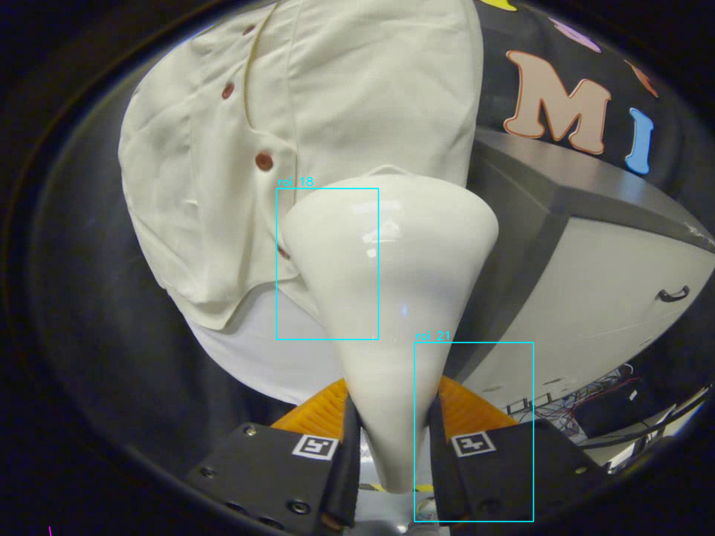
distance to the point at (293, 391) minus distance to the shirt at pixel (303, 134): 116mm.
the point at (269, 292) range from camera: 176mm.
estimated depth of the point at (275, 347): 201mm.
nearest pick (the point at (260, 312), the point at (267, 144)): The point at (267, 144).
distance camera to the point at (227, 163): 121mm.
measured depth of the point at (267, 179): 129mm.
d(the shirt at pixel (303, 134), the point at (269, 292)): 128mm.
